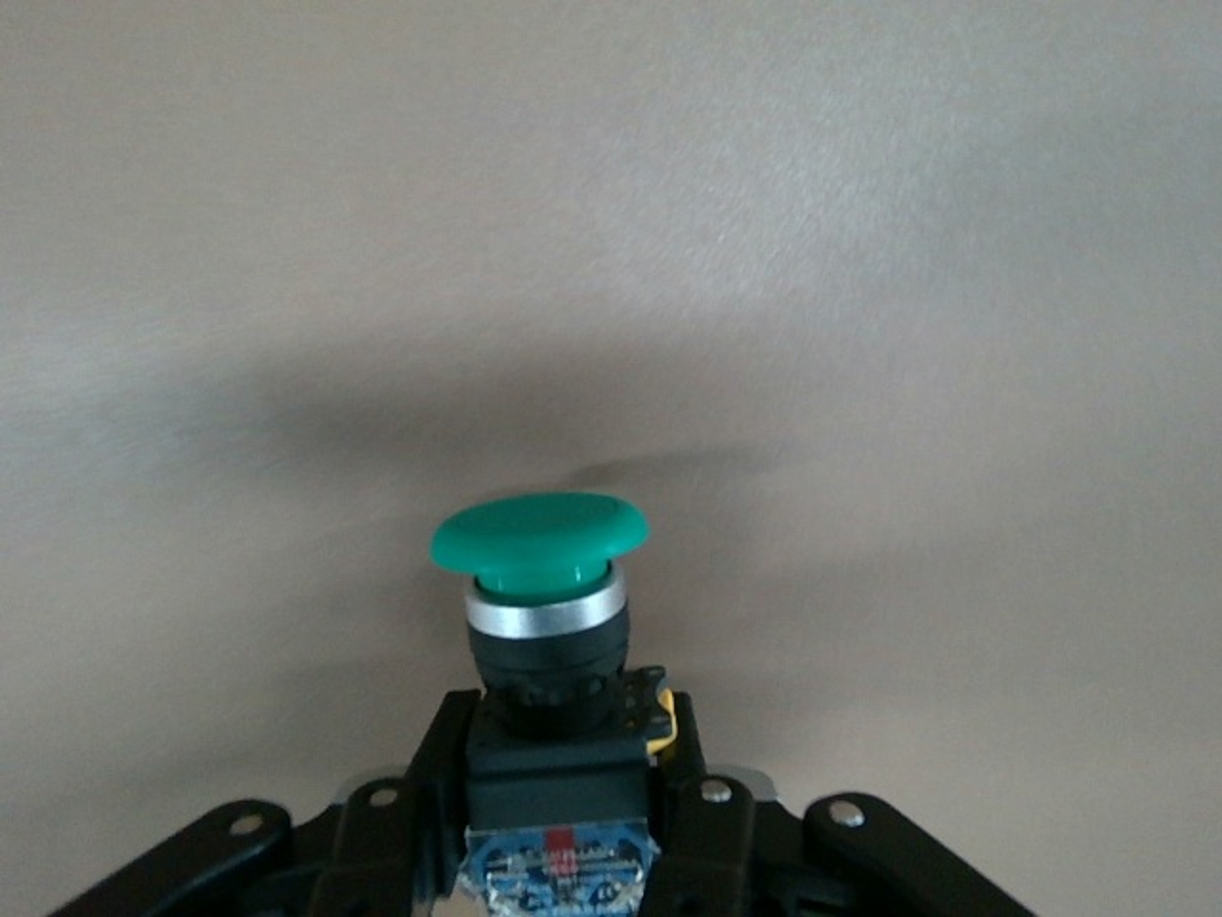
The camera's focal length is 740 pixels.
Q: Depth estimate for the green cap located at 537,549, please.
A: 121 mm.
